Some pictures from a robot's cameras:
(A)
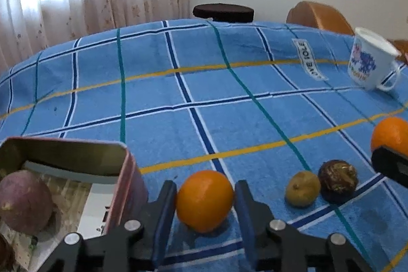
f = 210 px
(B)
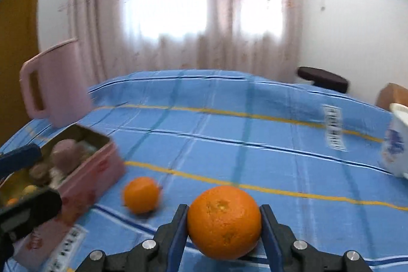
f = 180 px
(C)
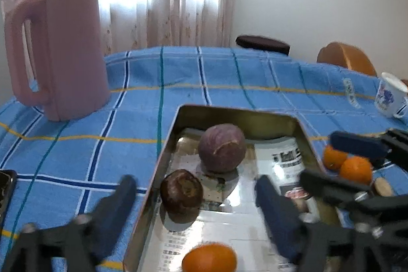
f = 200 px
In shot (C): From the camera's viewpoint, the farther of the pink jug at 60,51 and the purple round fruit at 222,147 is the pink jug.
